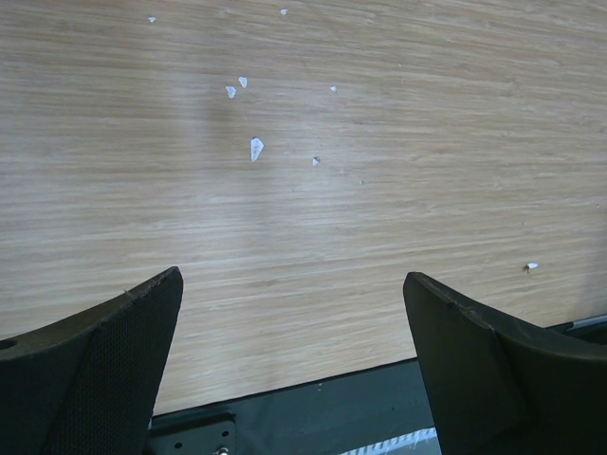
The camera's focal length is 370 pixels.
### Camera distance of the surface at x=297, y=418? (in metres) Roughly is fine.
0.37 m

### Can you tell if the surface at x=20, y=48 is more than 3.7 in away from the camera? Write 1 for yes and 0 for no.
1

